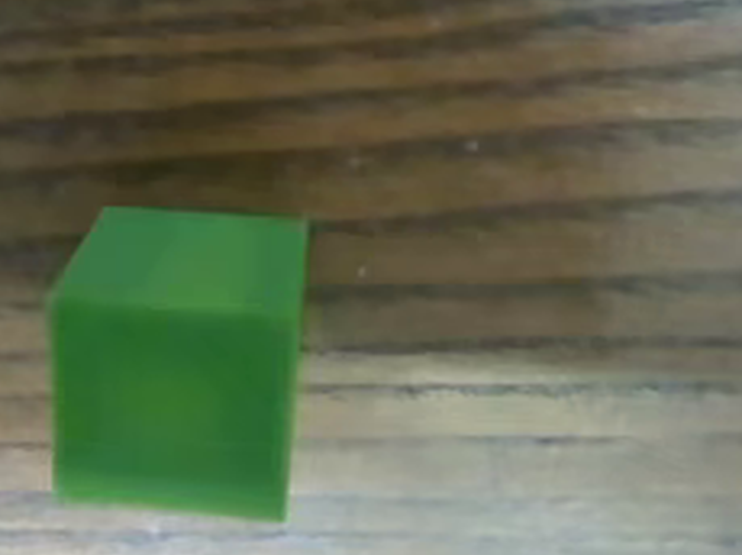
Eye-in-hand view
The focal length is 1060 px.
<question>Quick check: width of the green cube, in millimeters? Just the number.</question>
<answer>25</answer>
